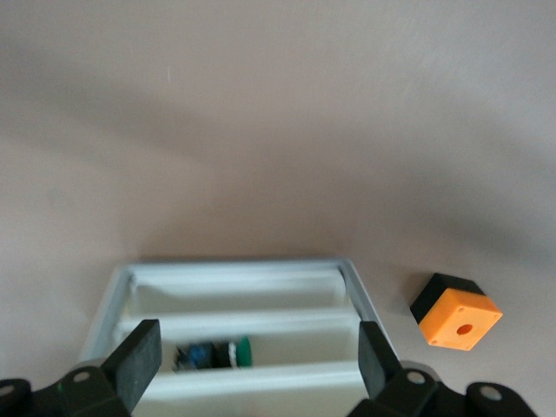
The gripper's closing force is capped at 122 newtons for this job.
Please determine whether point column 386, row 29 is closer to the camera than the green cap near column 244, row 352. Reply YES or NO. YES.
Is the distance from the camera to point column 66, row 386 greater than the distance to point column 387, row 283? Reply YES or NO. NO.
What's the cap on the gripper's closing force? The closing force is capped at 122 newtons.
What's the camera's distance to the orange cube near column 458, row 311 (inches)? 16.7 inches.
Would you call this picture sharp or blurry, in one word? Blurry
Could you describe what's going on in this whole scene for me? A pale tray with raised dividers sits on a light, plain surface, with a small dark, blue and green object inside it. An orange and black block with a round hole lies to the right of the tray. Two black gripper fingers reach in from the bottom corners, and soft shadows fall across the surface.
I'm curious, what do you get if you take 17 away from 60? It's 43
